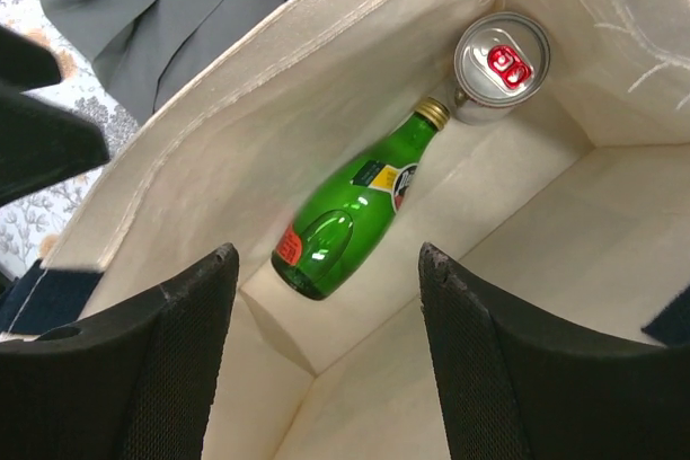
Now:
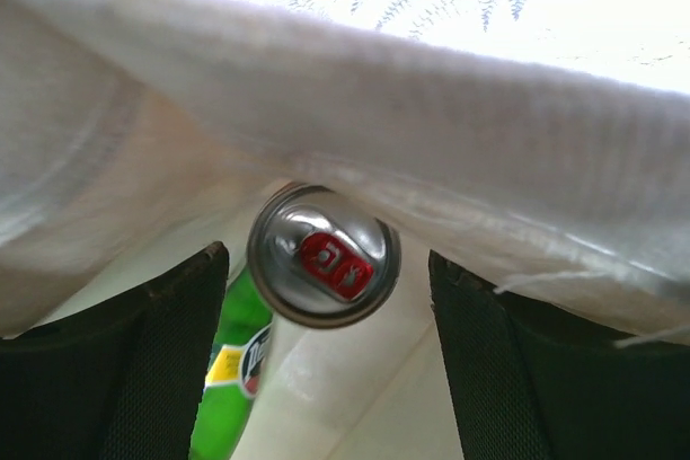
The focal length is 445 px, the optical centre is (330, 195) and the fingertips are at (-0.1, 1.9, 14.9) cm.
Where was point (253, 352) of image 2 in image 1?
[404, 176]
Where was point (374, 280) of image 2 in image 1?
[529, 81]
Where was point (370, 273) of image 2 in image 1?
[528, 74]
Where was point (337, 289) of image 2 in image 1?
[505, 81]
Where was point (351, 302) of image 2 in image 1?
[512, 92]
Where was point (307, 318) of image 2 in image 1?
[484, 101]
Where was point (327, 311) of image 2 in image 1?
[497, 97]
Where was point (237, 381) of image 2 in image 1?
[390, 192]
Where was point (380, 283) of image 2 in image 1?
[532, 84]
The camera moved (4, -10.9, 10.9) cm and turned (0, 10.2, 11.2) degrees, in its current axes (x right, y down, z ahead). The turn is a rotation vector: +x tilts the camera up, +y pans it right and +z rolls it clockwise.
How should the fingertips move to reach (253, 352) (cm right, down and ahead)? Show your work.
Same point in image 1: (404, 176)
Lens distortion: small
Corrected for the turn = (404, 176) rotated by (0, -10.2, -11.2) degrees = (320, 170)
Shift in y = 170 - 352 = -182 px
Pixels from centre = 170 - 195 = -25 px
Depth = (focal length * move down - pixels from centre * move ahead) / shift = (445 * (-10.9) - (-25) * 10.9) / (-182) = (-4850.5 - (-272.5)) / (-182) = -4578 / (-182) = 25.2 cm
Right of the camera = (x - centre x) * depth / focal length = (253 - 330) * 25.2 / 445 = -4.4 cm
Down from the camera = (y - centre y) * depth / focal length = (352 - 195) * 25.2 / 445 = 8.9 cm
From the fingertips = (right, down, depth) - fingertips = (-4.4, 8.9, 25.2) - (-0.1, 1.9, 14.9) = (-4.3, 7.0, 10.3) cm
Would the fingertips close on that exact spot? no
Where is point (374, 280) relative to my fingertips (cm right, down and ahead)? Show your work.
Same point in image 1: (529, 81)
Lens distortion: small
Corrected for the turn = (529, 81) rotated by (0, -10.2, -11.2) degrees = (417, 60)
Shift in y = 60 - 280 = -220 px
Pixels from centre = 60 - 195 = -135 px
Depth = (focal length * move down - pixels from centre * move ahead) / shift = (445 * (-10.9) - (-135) * 10.9) / (-220) = (-4850.5 - (-1471.5)) / (-220) = -3379 / (-220) = 15.4 cm
Right of the camera = (x - centre x) * depth / focal length = (374 - 330) * 15.4 / 445 = 1.5 cm
Down from the camera = (y - centre y) * depth / focal length = (280 - 195) * 15.4 / 445 = 2.9 cm
From the fingertips = (right, down, depth) - fingertips = (1.5, 2.9, 15.4) - (-0.1, 1.9, 14.9) = (1.6, 1.0, 0.5) cm
Would the fingertips close on that exact spot? maybe
